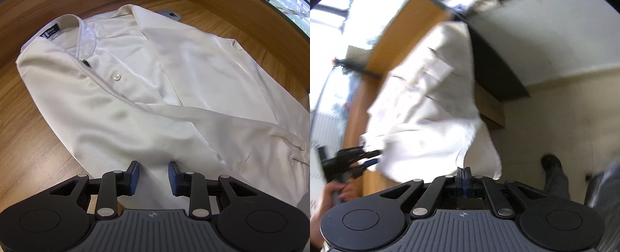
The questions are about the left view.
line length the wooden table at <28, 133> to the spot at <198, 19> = 44.6 cm
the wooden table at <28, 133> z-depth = 16.3 cm
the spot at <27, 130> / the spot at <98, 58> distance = 14.8 cm
